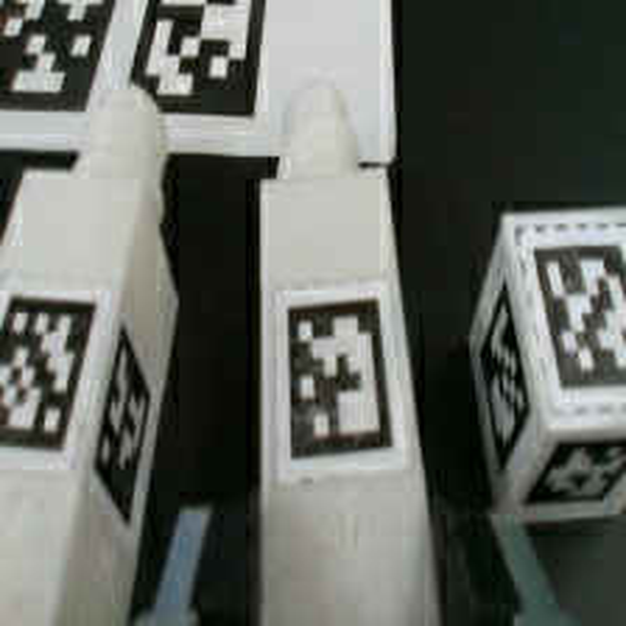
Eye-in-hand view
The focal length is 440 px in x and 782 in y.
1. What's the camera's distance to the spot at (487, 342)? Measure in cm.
About 10.9 centimetres.
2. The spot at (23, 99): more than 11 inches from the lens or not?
No.
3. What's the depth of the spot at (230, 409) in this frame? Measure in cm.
About 11.8 centimetres.
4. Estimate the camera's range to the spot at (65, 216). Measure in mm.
About 102 millimetres.
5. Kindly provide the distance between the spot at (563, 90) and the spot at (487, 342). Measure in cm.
About 7.9 centimetres.
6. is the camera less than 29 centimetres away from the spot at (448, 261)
Yes.
